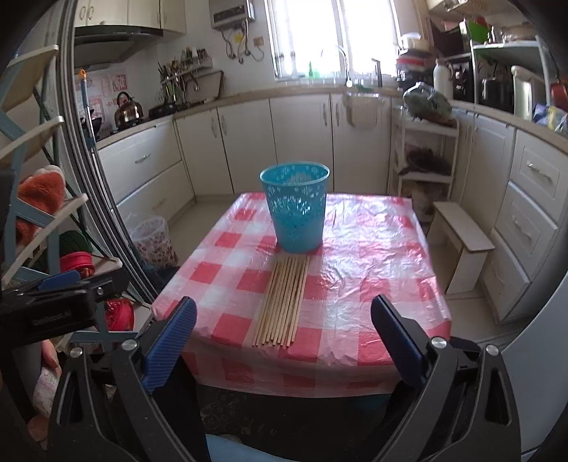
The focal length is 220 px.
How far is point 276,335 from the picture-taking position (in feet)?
0.96

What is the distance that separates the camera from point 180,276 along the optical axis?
411mm

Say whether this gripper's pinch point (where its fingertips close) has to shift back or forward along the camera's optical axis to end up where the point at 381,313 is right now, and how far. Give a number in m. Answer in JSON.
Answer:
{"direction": "back", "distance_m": 0.030}

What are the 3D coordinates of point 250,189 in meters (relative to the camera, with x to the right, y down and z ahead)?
(-0.238, -0.351, 1.539)

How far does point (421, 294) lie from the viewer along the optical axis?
0.30 m

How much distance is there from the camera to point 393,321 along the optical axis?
8.7 cm

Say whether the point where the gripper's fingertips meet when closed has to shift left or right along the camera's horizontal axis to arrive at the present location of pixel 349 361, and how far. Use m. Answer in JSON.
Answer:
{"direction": "right", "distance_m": 0.085}

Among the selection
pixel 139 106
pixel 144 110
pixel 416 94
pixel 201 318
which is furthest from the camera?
pixel 144 110

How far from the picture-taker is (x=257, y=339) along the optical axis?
289mm

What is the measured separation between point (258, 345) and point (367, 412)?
1.615 ft

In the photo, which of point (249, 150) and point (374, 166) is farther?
point (249, 150)

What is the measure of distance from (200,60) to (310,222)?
187.0 centimetres

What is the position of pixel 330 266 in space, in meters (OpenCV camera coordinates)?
(0.088, 0.052, 0.405)

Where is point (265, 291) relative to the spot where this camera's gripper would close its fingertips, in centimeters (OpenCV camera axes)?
(-3.3, 5.5, 24.1)

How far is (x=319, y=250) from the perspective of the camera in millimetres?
448

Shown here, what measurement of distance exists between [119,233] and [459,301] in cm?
131.7

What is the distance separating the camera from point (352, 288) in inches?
13.81

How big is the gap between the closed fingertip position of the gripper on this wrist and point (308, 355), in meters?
0.18

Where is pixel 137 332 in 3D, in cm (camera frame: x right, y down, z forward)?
(-34.3, 22.0, 39.3)

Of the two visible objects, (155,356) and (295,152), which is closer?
(155,356)

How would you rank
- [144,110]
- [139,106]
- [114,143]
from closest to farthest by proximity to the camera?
[114,143] → [139,106] → [144,110]

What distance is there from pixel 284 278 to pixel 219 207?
1.33 meters

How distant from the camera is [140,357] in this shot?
62 millimetres

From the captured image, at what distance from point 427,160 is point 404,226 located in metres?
0.85

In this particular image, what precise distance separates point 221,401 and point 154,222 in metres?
0.94

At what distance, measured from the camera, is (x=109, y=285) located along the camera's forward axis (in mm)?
117
